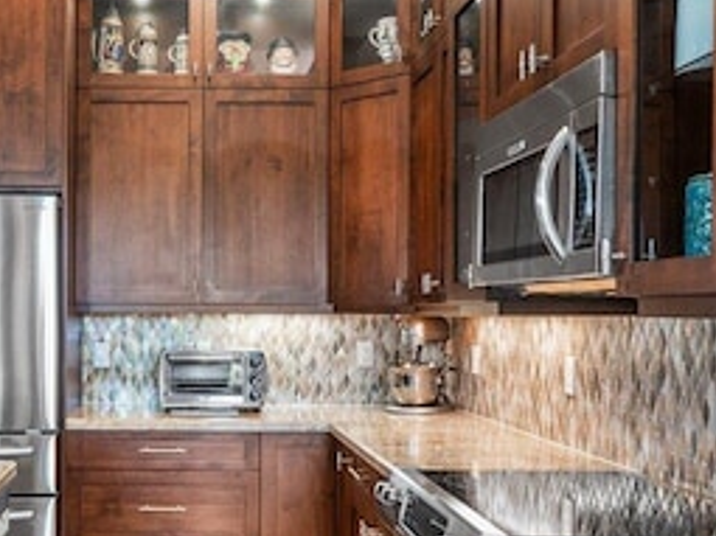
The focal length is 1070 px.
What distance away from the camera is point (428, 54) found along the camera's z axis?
3894mm

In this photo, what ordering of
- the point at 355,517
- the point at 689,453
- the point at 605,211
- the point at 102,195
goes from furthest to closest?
the point at 102,195 → the point at 355,517 → the point at 689,453 → the point at 605,211

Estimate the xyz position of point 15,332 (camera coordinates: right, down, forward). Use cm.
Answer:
(-125, 23, 377)

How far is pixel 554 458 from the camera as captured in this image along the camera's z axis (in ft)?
10.0

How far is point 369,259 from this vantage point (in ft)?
14.0

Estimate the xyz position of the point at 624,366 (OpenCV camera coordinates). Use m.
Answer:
(0.69, 0.26, 2.93)

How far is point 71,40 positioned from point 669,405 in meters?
2.60

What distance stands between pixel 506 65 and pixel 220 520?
6.99 ft

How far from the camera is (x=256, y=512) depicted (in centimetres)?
400

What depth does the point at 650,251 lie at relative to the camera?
191cm

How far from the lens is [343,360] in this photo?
467 centimetres

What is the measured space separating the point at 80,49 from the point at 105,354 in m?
1.30

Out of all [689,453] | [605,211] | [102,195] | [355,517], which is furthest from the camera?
[102,195]

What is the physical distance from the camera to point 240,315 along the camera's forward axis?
181 inches

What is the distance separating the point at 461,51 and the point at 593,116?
1296mm

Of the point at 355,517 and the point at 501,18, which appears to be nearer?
the point at 501,18

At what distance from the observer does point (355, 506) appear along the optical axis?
3.57 metres

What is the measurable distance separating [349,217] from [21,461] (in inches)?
63.1

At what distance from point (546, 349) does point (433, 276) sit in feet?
1.75

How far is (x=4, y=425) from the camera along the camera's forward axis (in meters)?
3.75

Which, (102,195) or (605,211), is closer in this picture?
(605,211)

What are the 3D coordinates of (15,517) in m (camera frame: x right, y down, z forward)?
(-1.25, 0.91, 3.73)
